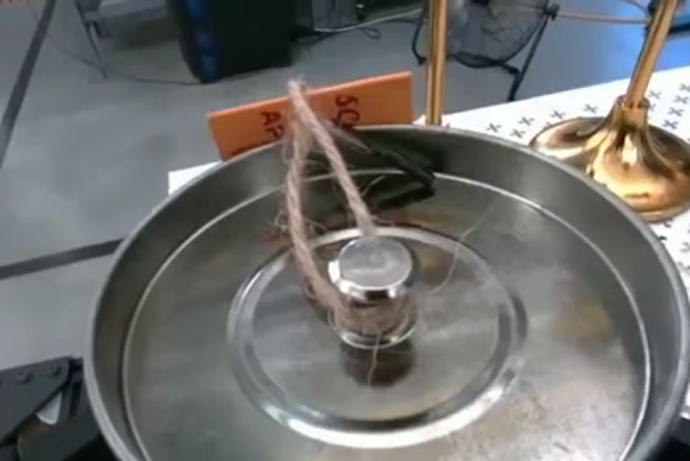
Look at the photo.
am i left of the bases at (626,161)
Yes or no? yes
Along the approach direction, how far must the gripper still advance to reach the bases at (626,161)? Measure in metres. I'd say 0.115 m.
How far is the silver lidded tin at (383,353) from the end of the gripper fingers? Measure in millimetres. That's about 20 mm.
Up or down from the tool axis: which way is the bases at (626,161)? It's up.
